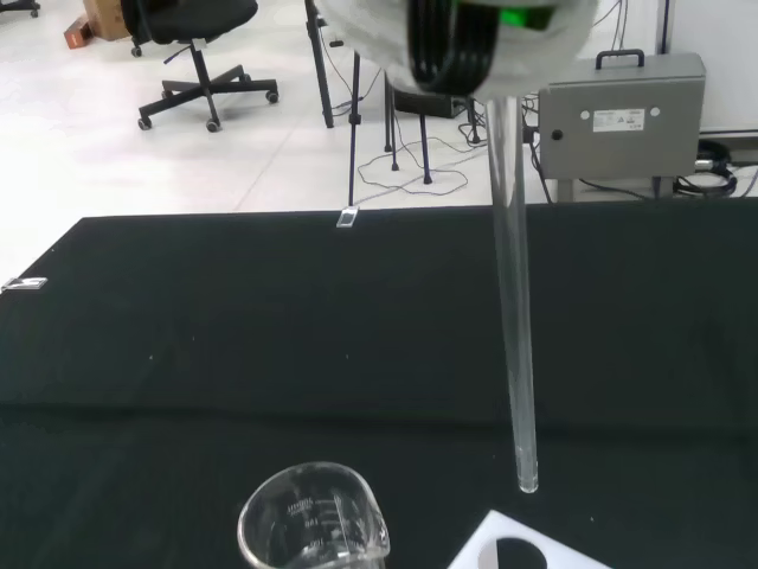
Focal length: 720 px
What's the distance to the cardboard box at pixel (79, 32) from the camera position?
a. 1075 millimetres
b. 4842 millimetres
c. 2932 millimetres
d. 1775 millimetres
b. 4842 millimetres
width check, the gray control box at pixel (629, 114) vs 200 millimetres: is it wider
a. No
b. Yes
b. Yes
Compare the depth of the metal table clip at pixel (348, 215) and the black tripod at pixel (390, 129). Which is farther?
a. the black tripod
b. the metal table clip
a. the black tripod
